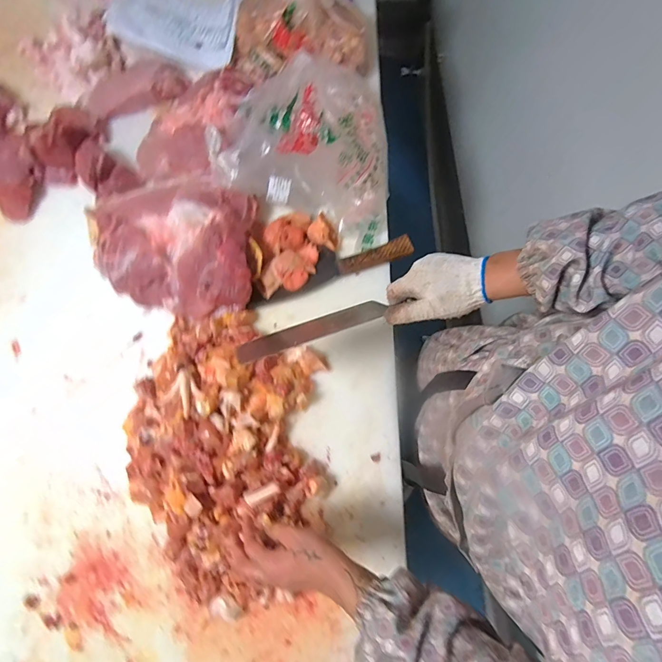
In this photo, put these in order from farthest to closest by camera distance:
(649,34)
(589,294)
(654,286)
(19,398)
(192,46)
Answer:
(192,46), (19,398), (649,34), (589,294), (654,286)

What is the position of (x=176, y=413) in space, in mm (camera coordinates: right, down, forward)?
(-250, 134, 612)

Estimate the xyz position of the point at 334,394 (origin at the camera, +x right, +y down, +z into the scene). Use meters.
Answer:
(0.006, 0.119, 0.700)

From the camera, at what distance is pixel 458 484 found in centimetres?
41.6

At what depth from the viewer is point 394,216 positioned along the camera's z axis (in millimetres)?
1603

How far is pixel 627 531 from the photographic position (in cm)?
19.2

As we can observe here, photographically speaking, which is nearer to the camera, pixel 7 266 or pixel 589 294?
pixel 589 294

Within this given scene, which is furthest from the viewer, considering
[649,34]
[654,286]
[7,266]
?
[7,266]

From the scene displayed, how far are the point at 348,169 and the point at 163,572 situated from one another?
2.576 feet

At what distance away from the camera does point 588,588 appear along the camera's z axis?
0.21 meters

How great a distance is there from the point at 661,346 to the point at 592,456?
75 millimetres

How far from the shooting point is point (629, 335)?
0.770 feet

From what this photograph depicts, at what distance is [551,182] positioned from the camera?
2.942ft

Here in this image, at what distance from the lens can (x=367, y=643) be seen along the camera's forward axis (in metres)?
0.40

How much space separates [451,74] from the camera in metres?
1.48

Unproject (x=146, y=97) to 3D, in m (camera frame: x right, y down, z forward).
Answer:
(-0.414, -0.523, 0.846)

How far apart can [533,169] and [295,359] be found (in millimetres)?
783

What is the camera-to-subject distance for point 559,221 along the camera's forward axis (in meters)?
0.41

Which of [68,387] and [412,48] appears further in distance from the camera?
[412,48]

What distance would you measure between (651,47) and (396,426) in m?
0.72

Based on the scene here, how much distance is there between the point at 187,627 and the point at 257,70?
3.699ft

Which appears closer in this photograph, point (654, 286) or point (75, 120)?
point (654, 286)

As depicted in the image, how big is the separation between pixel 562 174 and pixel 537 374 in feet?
2.54
